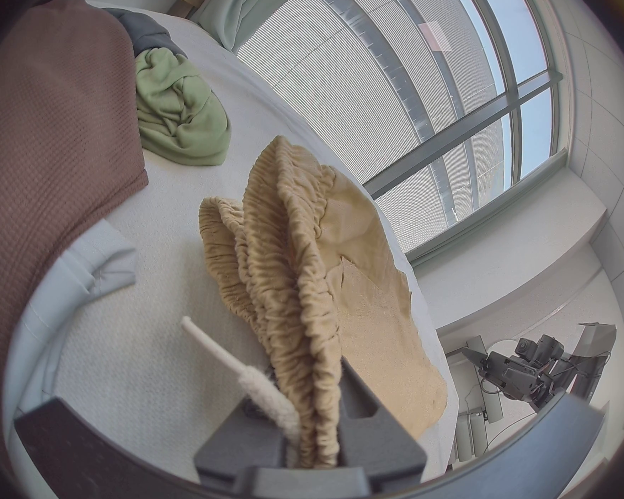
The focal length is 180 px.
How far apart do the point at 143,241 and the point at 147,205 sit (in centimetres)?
2.4

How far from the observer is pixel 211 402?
6.1 cm

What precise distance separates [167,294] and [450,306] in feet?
7.095

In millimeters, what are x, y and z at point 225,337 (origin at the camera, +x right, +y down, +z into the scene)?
(-45, 46, 84)

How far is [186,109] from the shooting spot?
0.099 metres

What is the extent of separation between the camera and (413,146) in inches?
48.28

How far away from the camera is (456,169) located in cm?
127.4

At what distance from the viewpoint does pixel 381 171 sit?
4.507ft

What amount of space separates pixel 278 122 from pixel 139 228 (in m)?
0.417

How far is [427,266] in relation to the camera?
1868mm

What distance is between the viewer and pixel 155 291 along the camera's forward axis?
0.067 meters

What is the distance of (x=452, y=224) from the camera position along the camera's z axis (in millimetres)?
1741

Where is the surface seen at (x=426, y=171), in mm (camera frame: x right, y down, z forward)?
(927, -630, 1283)

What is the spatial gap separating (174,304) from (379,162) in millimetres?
1544

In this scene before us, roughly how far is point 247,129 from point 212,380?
28.3cm

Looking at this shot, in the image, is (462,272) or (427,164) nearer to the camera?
(427,164)

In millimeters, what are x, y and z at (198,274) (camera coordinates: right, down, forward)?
(-62, 13, 90)

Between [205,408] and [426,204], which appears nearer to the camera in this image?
[205,408]

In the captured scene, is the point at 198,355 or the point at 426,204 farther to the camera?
the point at 426,204

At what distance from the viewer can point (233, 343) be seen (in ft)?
0.282

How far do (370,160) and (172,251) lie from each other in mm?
1481

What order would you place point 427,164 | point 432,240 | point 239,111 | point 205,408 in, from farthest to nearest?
point 432,240, point 427,164, point 239,111, point 205,408

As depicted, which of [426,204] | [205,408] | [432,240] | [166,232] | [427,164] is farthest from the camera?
[432,240]
